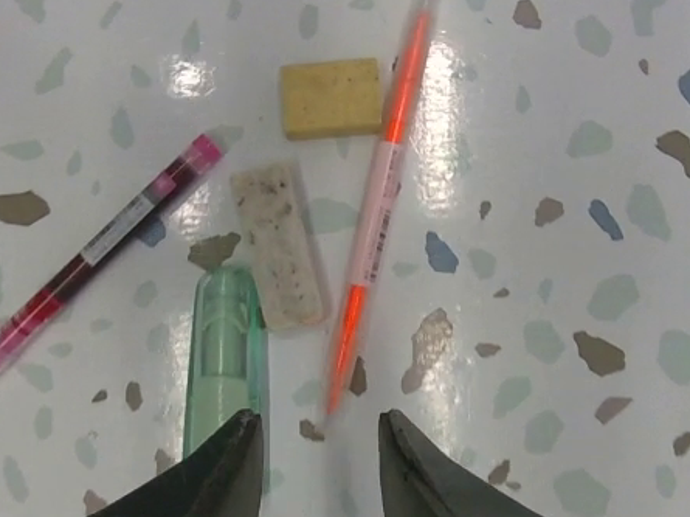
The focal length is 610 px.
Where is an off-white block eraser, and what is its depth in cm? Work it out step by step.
Pixel: (265, 196)
Edges: (258, 169), (297, 324)
Apparent span = √((297 − 258)² + (324 − 169)²) = 160 px
Real span ≈ 5.3 cm
Distance = focal length × real span ÷ apparent span = 610 × 5.3 ÷ 160 = 20.2 cm
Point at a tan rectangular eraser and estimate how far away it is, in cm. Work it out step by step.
Pixel: (331, 100)
Edges: (281, 103), (381, 95)
Apparent span = √((381 − 281)² + (103 − 95)²) = 100 px
Real span ≈ 3.3 cm
Distance = focal length × real span ÷ apparent span = 610 × 3.3 ÷ 100 = 20.1 cm
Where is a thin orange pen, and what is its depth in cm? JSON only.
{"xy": [389, 154], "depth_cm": 20.6}
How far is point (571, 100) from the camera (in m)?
0.207
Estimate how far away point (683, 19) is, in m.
0.204
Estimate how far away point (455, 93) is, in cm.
20.9
